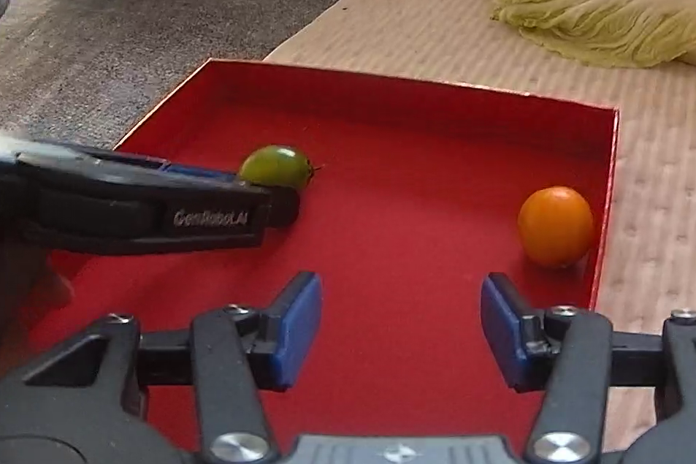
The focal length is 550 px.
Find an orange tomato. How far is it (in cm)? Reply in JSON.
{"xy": [553, 224], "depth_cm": 20.7}
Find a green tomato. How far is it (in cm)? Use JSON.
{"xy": [277, 166], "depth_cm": 25.6}
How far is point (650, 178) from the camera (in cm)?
24.7
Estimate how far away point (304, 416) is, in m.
0.18
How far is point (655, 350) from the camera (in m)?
0.09
